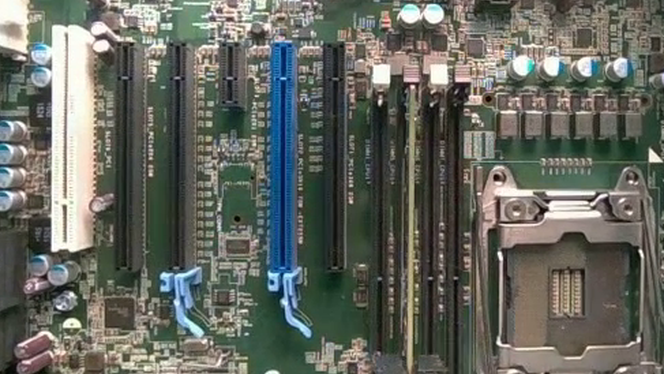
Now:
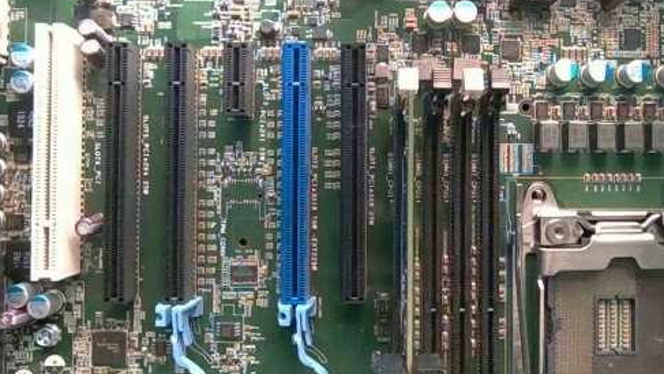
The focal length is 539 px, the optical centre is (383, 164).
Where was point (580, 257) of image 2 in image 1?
[534, 231]
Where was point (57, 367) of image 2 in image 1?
[74, 329]
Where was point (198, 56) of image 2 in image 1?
[196, 54]
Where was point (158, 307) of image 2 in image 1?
[163, 275]
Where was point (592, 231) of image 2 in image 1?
[546, 209]
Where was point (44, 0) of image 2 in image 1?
[59, 4]
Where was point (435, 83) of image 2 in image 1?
[405, 78]
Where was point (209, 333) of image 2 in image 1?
[207, 299]
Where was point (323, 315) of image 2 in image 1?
[308, 284]
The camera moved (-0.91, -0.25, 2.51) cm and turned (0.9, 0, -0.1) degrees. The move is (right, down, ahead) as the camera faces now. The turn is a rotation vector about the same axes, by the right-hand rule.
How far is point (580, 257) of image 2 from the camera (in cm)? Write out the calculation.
In image 1: (534, 231)
Lens distortion: small
Corrected for the turn = (534, 231) rotated by (-0.9, 0, 0.1) degrees = (534, 240)
Disparity in x = 534 − 580 = -46 px
Pixels from centre = 534 − 383 = 151 px
Depth = (focal length × move right − pixels from centre × move ahead) / disparity = (539 × (-0.91) − 151 × 2.51) / (-46) = (-490.49 − 379.01) / (-46) = -869.5 / (-46) = 18.9 cm
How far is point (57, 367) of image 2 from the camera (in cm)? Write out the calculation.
In image 1: (74, 329)
Lens distortion: small
Corrected for the turn = (74, 329) rotated by (-0.9, 0, 0.1) degrees = (72, 338)
Disparity in y = 338 − 367 = -29 px
Pixels from centre = 338 − 164 = 174 px
Depth = (focal length × move down − pixels from centre × move ahead) / disparity = (539 × (-0.25) − 174 × 2.51) / (-29) = (-134.75 − 436.74) / (-29) = -571.49 / (-29) = 19.7 cm
